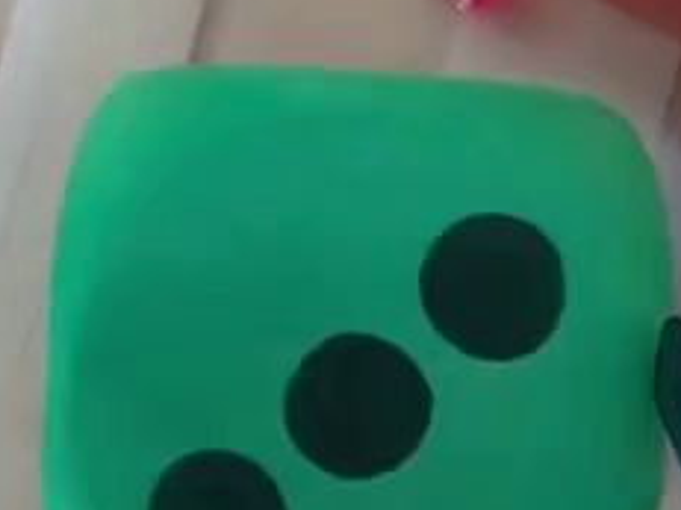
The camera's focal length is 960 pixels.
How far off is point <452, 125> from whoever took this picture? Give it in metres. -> 0.115
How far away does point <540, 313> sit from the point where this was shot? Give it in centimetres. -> 11.4
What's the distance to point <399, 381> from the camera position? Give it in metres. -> 0.114
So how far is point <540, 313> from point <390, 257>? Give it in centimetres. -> 1.8
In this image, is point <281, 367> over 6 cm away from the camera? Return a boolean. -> True
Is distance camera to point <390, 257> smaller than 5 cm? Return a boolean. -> False
